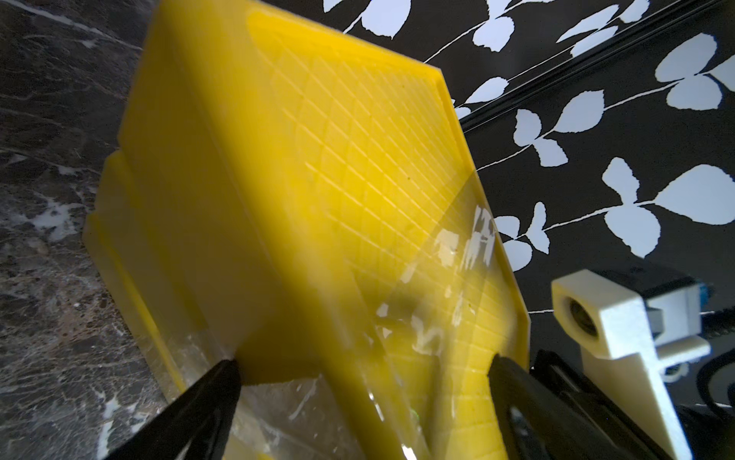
gripper-frame offset to the yellow box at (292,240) ... Left by 1.7 centimeters, up by 5.6 centimeters, back by 0.8 centimeters.
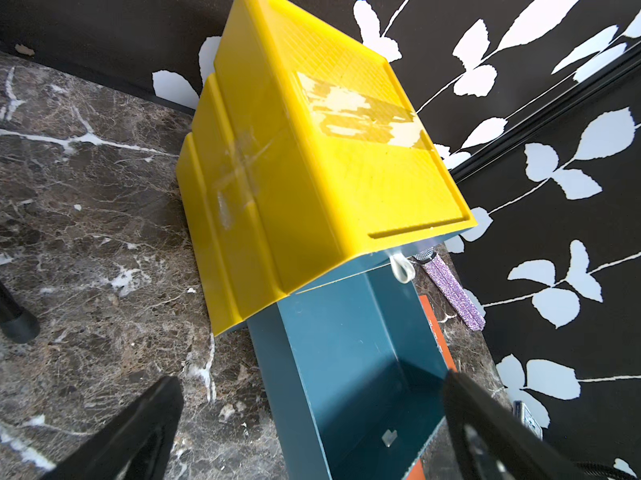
gripper-frame offset to the yellow box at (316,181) ... Right by 0.4 centimeters, up by 4.4 centimeters, forward by 8.5 centimeters.
